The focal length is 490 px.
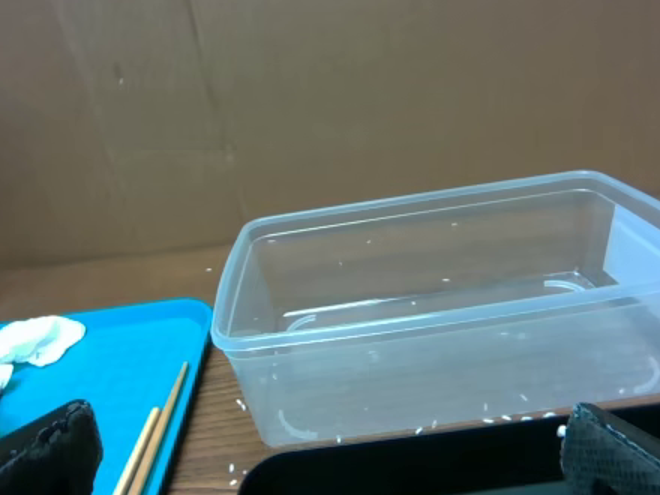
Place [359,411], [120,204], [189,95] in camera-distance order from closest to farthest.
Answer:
[359,411] < [189,95] < [120,204]

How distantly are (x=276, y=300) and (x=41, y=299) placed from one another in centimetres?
32.9

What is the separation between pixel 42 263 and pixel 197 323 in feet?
1.154

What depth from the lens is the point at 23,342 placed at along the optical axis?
0.447 meters

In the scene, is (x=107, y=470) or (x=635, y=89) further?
(x=635, y=89)

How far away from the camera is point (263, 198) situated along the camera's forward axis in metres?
0.624

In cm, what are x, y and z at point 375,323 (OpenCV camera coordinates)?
(2.5, 4.2, 27.0)

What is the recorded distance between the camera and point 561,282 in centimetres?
44.7

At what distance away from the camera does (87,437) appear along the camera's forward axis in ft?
0.300

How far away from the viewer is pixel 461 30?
0.525 meters

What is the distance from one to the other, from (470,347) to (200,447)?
19.8 centimetres

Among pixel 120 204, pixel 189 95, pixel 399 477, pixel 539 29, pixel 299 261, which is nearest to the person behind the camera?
pixel 399 477

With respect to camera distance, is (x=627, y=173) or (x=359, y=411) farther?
(x=627, y=173)

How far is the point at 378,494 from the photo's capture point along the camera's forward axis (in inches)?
10.69

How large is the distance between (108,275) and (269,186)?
9.26 inches

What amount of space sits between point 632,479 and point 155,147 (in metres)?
0.607

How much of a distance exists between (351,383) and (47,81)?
1.695 feet

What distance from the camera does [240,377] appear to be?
0.292 metres

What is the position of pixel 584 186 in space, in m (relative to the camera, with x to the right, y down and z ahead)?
(0.217, -0.052, 0.414)

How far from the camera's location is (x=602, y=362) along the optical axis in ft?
0.986

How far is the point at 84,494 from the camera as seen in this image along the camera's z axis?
0.296 feet

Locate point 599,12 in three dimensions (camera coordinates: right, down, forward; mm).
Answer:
(285, -248, 511)

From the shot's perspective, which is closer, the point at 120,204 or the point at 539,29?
the point at 539,29
